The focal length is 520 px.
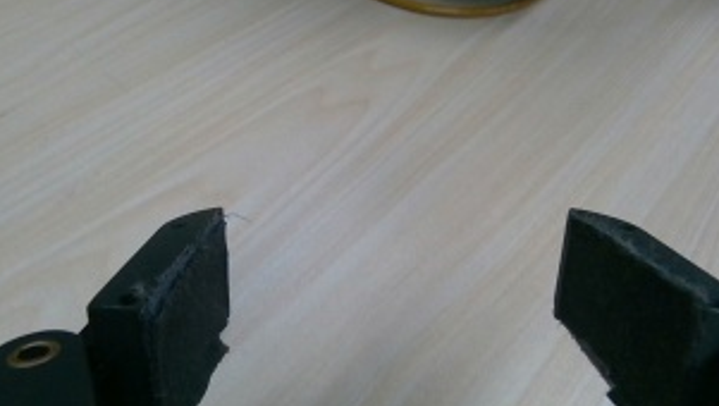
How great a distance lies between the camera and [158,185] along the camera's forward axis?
218 mm

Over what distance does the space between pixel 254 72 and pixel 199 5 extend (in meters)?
0.062

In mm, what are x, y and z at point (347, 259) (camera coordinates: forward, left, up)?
(206, 5, -22)

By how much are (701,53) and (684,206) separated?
0.117m

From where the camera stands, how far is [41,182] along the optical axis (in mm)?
213

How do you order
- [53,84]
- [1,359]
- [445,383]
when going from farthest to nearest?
[53,84] > [445,383] > [1,359]

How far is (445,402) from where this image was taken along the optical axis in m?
0.179

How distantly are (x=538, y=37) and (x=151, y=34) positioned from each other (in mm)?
210

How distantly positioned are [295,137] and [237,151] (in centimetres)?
2.7

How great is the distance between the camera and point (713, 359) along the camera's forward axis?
0.227 ft

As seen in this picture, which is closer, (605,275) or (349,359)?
(605,275)

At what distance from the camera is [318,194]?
0.222m

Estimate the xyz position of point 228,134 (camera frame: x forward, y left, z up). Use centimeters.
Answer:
(23.6, 6.0, 3.1)

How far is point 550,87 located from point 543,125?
1.13 inches

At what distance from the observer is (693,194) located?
0.784 feet

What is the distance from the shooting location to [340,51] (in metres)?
0.273

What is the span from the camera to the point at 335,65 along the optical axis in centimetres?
26.6

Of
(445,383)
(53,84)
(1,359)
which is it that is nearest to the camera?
(1,359)

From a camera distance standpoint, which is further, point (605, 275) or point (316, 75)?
point (316, 75)

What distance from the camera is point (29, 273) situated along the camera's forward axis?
7.54 inches

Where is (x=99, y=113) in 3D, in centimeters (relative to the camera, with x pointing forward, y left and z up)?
(23.6, 12.0, 4.1)

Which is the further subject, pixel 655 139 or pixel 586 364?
pixel 655 139

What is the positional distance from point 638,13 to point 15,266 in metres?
0.350
